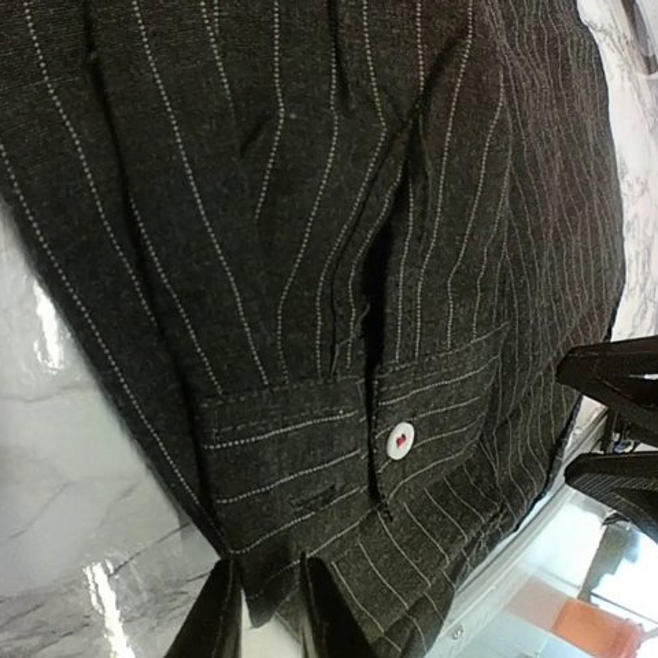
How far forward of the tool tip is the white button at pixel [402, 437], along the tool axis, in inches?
Approximately 1.5 inches.
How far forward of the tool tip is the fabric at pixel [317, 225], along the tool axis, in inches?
Approximately 1.1 inches.
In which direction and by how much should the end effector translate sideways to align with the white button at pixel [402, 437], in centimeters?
For the white button at pixel [402, 437]: 3.7 centimeters right.
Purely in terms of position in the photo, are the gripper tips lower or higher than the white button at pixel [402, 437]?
In the photo, the gripper tips appear lower than the white button at pixel [402, 437].
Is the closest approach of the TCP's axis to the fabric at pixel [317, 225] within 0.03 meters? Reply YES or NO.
NO
